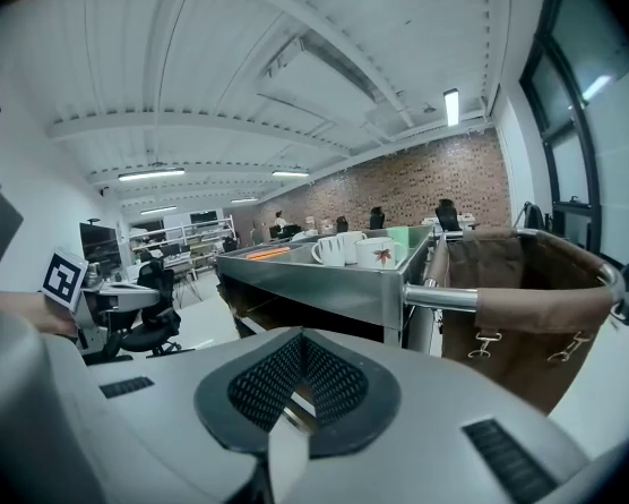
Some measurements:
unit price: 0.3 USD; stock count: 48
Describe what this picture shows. A fisheye view from a gripper in an office-like room shows a metal cart holding white mugs, with a brown fabric bag on its side and desks, chairs and a brick wall behind.
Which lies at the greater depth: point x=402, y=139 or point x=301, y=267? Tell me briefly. Point x=402, y=139.
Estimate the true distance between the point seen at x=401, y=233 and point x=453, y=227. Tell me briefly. About 2.69 m apart.
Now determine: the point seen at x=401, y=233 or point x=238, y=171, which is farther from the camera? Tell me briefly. point x=238, y=171
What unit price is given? 0.3 USD
